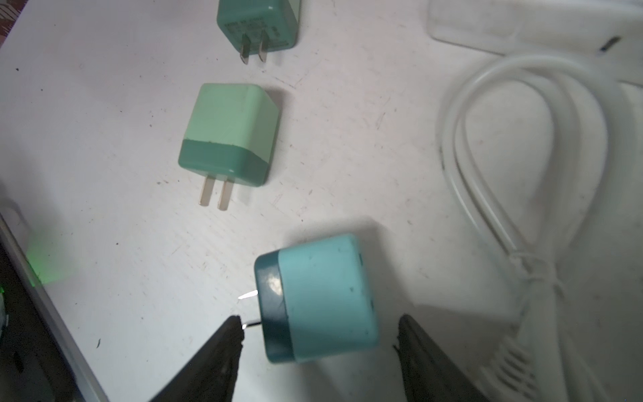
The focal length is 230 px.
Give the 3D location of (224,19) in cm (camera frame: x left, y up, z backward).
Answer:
(5.4, 9.3, -12.7)

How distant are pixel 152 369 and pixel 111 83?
0.203 meters

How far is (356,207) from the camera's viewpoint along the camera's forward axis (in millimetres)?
113

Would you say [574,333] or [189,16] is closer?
[574,333]

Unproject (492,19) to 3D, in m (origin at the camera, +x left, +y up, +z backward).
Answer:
(-0.069, 0.067, -0.091)

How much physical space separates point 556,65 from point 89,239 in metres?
0.286

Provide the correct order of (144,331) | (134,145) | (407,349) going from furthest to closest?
(134,145) > (144,331) > (407,349)

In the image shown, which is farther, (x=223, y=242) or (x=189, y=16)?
(x=189, y=16)

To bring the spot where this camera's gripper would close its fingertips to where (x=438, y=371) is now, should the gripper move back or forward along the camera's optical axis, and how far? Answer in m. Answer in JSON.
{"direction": "back", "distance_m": 0.030}

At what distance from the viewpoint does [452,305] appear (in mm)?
96

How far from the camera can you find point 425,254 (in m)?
0.102

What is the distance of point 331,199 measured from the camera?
0.117 metres

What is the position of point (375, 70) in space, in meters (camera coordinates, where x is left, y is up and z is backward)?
(-0.030, 0.064, -0.122)

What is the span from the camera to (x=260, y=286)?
0.092 meters

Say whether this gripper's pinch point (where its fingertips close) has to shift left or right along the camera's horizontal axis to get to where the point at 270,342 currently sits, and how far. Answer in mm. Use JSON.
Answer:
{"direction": "left", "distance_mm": 18}

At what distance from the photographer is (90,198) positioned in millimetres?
170

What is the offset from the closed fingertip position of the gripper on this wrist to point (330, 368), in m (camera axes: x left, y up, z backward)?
(-0.006, -0.025, -0.011)

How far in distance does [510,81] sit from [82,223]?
0.281 metres

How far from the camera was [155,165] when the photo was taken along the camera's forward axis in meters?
0.156

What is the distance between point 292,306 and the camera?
0.088 m

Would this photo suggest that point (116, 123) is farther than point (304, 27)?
Yes

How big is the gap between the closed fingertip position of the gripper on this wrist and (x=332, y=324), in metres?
0.013

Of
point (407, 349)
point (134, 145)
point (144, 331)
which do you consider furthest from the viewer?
point (134, 145)

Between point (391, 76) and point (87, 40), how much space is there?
27.4 cm

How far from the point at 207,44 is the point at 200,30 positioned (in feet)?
0.046

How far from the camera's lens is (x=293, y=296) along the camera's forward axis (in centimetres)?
8.8

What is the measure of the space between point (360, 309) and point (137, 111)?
0.664 ft
